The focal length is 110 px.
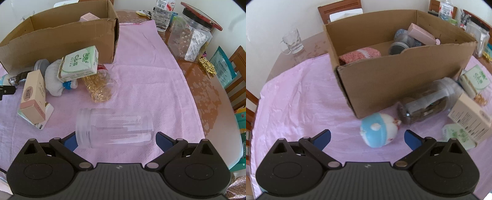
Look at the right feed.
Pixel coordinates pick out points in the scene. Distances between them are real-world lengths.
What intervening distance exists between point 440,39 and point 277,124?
18.29 inches

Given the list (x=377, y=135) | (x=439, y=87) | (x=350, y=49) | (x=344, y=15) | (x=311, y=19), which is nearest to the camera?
(x=377, y=135)

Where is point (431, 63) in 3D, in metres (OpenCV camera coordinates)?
(0.084, -0.052, 0.129)

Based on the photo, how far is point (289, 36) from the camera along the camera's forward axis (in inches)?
12.77

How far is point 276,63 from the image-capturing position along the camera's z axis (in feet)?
1.272

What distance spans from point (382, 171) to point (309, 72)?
303mm

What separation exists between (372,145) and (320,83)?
18.4 cm

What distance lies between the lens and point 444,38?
0.720ft

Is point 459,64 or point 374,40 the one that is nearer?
point 459,64

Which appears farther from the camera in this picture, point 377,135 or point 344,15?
point 344,15

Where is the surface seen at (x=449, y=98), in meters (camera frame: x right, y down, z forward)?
(0.122, -0.008, 0.140)

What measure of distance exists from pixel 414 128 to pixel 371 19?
0.277 meters

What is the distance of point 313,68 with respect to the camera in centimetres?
28.1

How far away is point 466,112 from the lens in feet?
0.372

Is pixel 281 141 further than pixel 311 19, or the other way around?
pixel 311 19

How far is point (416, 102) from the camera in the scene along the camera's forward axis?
0.142m

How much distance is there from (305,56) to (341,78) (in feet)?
1.147

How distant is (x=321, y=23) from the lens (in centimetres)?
79.8

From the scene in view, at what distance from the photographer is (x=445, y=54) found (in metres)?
0.122

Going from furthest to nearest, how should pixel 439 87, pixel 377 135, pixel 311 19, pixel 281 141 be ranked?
pixel 311 19 → pixel 439 87 → pixel 377 135 → pixel 281 141

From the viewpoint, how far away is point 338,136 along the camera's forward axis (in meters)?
0.172

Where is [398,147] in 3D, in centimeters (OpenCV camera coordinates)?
(4.3, 6.3, 15.3)

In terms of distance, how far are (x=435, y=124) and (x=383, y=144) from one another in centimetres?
9.8
